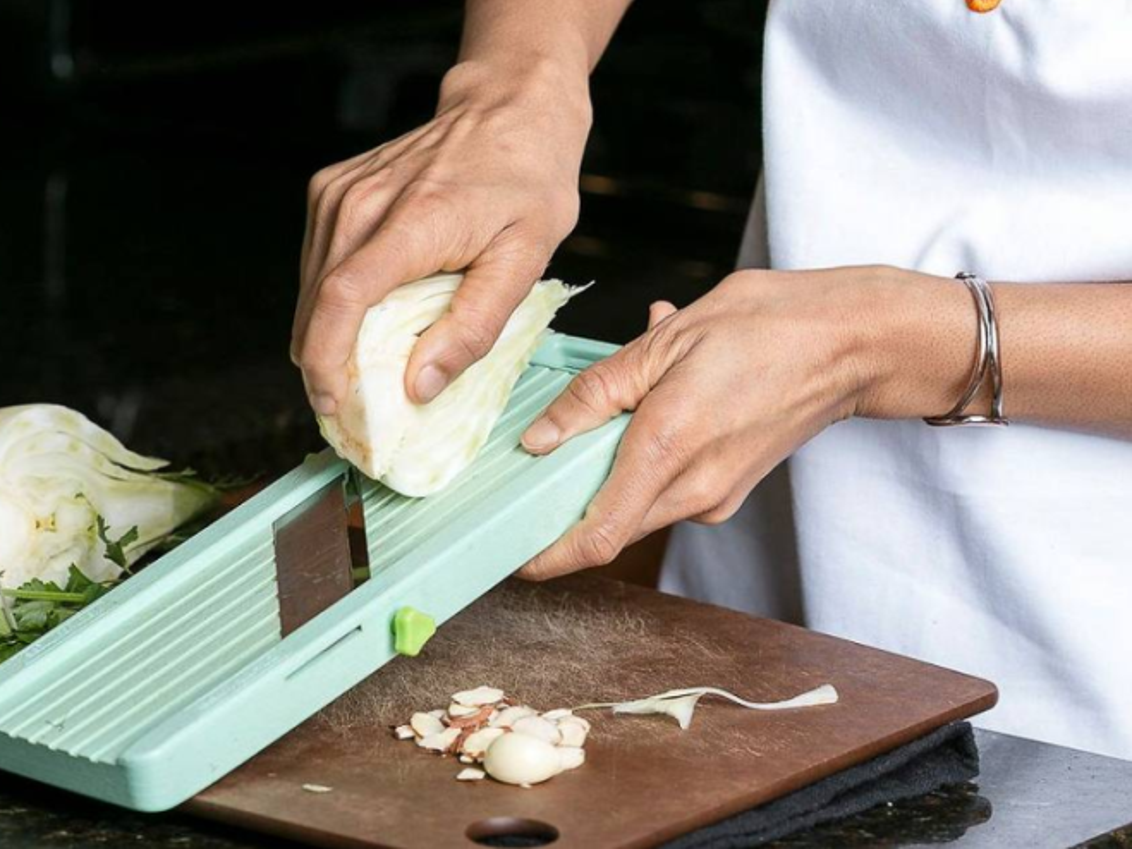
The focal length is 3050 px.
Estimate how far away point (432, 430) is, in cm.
115.8
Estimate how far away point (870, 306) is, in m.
1.168
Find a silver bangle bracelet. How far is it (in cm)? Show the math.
Position in the image: (981, 363)
Edge pixels: (974, 425), (986, 284)
Apparent span = sqrt((986 - 974)^2 + (425 - 284)^2) = 142 px
Real span: about 5.5 cm
Depth = focal length * real span / apparent span = 3050 * 5.5 / 142 = 118.1 cm
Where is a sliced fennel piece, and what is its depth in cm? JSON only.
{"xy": [42, 500], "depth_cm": 120.7}
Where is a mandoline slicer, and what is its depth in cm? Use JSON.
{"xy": [224, 624], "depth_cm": 110.3}
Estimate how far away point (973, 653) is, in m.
1.305
